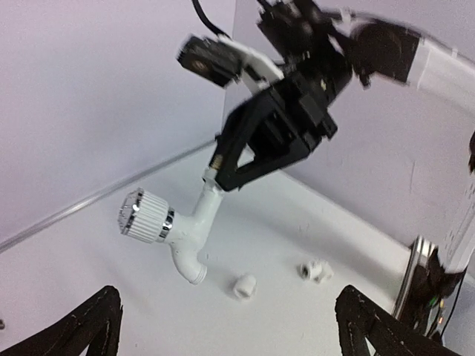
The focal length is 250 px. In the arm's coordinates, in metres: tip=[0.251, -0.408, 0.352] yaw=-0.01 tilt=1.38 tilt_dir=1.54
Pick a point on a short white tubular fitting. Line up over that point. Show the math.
Short white tubular fitting: at (147, 219)
Spot straight below the gripper: below the picture
Gap right in the picture ≈ -0.058 m
Gap up in the picture ≈ 0.076 m
Picture right, in the arm's axes = (cos(yaw), sin(yaw)) = (cos(-0.01), sin(-0.01)) = (1.000, -0.010)
Picture up, in the arm's axes = (-sin(yaw), cos(yaw)) = (0.010, 1.000)
Move = gap right × picture right + gap up × picture up = -0.058 × (1.000, -0.010) + 0.076 × (0.010, 1.000) = (-0.057, 0.077) m
New position = tip + move = (0.251, -0.408) + (-0.057, 0.077) = (0.194, -0.331) m
Distance to move = √((-0.057)² + 0.077²) = 0.096 m
Lined up to begin with (within 0.02 m)? 0.096 ≥ 0.02, so no
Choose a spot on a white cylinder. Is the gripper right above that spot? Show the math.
White cylinder: at (246, 285)
Spot straight below the gripper: below the picture
Gap right in the picture ≈ 0.063 m
Gap up in the picture ≈ 0.168 m
Picture right, in the arm's axes = (cos(yaw), sin(yaw)) = (cos(-0.01), sin(-0.01)) = (1.000, -0.010)
Picture up, in the arm's axes = (-sin(yaw), cos(yaw)) = (0.010, 1.000)
Move = gap right × picture right + gap up × picture up = 0.063 × (1.000, -0.010) + 0.168 × (0.010, 1.000) = (0.065, 0.167) m
New position = tip + move = (0.251, -0.408) + (0.065, 0.167) = (0.316, -0.241) m
Distance to move = √(0.065² + 0.167²) = 0.179 m
Lined up (within 0.02 m)? 0.179 ≥ 0.02, so no
